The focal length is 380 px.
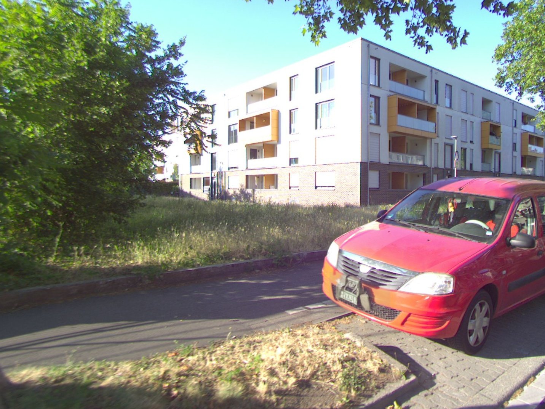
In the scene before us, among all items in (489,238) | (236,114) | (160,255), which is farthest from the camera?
(236,114)

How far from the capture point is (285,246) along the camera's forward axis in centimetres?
773

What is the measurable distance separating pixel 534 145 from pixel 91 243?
185 feet

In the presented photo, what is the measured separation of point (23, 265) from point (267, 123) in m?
35.3

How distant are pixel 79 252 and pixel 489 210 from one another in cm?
729

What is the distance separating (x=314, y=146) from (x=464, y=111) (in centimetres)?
1780

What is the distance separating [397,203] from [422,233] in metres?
1.08

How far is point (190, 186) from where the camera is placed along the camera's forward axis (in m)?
53.9

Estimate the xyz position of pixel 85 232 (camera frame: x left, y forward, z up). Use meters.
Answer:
(4.78, 10.09, -0.68)

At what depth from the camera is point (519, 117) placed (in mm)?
47162

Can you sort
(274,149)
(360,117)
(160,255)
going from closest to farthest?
1. (160,255)
2. (360,117)
3. (274,149)

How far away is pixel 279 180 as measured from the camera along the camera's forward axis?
37.1m

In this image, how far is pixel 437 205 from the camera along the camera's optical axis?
17.6 feet

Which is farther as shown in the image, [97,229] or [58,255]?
[97,229]

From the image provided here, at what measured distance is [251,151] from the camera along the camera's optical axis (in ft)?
163

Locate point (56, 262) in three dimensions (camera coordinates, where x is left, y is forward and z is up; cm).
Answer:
(369, 680, -94)

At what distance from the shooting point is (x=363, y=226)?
14.6ft

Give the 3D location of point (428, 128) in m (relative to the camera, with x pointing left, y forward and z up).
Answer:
(-13.88, 32.56, 6.52)

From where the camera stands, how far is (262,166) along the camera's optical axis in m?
40.0

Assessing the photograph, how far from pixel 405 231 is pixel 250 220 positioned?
632 cm

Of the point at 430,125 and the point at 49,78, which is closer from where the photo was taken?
the point at 49,78

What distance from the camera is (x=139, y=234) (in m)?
10.4

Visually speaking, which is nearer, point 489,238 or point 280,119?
point 489,238
